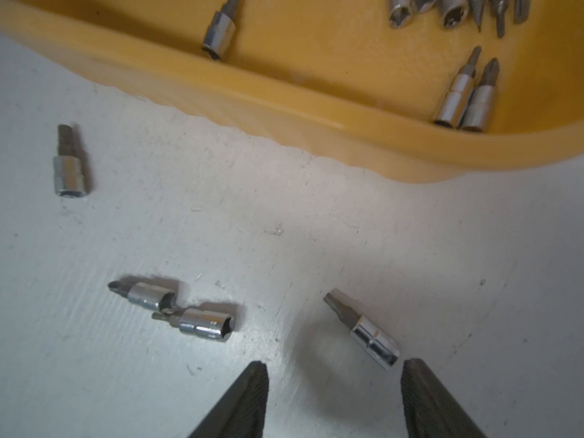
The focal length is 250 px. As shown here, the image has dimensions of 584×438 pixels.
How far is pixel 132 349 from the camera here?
124 mm

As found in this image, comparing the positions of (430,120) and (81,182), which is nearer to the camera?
(430,120)

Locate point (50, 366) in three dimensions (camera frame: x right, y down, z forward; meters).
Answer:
(-0.119, 0.068, 0.130)

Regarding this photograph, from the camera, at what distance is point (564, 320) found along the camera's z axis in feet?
0.319

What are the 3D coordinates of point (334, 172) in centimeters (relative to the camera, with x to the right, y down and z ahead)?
(2.1, -2.1, 11.7)

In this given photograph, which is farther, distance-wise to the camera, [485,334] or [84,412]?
[84,412]

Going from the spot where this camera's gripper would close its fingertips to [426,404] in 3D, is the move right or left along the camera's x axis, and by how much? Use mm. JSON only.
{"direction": "right", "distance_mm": 25}

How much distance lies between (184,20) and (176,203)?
8.6cm

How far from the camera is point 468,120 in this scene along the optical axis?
0.102 metres

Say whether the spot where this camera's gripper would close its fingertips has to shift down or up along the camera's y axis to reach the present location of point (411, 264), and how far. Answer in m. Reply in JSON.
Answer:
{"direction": "up", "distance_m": 0.034}

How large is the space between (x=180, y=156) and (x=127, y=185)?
31 mm

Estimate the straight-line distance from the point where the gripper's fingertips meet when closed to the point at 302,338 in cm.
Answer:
2.0

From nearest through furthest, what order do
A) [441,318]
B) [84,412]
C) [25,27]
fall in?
[25,27] → [441,318] → [84,412]

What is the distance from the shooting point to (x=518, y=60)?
4.11 inches

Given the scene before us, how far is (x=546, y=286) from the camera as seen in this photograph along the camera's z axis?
0.099m

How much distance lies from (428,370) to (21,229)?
198 millimetres

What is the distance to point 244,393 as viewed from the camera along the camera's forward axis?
0.072 metres

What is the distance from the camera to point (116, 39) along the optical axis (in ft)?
0.261

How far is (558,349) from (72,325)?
228 mm

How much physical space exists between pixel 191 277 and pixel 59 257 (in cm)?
7.0

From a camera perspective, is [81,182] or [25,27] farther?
[81,182]

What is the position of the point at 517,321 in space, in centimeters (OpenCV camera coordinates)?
(10.0, 4.3, 10.0)

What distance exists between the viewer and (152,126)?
0.431 ft

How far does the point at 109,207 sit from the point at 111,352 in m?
0.066

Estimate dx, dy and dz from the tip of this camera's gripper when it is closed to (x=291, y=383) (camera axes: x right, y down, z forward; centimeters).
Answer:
(-1.3, 1.6, 1.7)

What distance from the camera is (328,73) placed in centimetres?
11.8

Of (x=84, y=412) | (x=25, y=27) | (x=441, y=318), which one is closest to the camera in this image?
(x=25, y=27)
